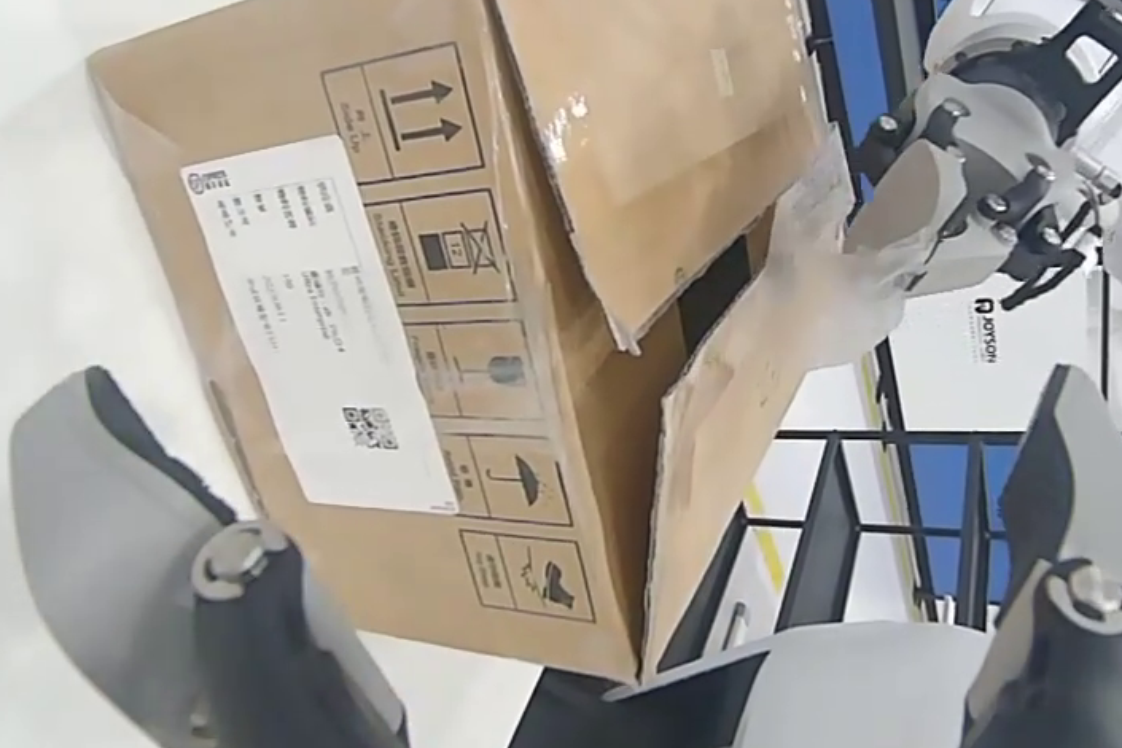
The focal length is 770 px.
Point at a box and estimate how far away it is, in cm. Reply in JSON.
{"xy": [435, 187], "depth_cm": 21.2}
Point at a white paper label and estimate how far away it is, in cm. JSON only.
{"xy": [279, 215], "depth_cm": 23.8}
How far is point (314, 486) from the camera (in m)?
0.28
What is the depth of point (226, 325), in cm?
26.8
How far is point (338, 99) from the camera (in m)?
0.21
